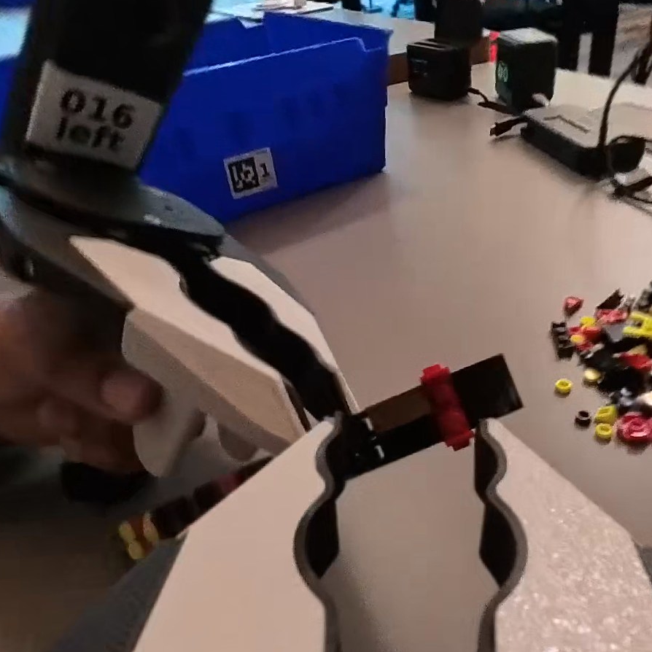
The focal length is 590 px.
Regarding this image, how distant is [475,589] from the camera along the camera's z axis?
0.626ft

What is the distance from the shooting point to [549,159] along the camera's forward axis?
1.849 ft

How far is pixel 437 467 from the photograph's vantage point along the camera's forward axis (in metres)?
0.25

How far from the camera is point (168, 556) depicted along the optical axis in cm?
8.9

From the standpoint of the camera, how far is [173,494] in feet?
0.86
